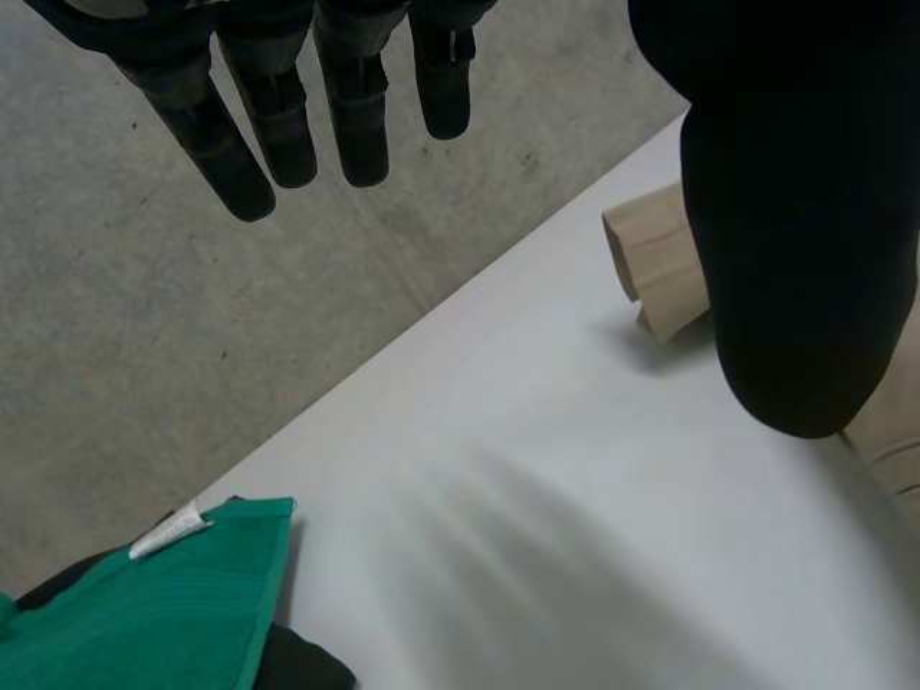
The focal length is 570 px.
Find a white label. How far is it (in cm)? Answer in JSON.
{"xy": [183, 523], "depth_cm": 35.7}
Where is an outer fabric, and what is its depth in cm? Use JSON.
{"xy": [177, 617], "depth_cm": 29.0}
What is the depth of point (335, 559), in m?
0.36
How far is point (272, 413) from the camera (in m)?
0.62
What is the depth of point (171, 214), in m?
0.54
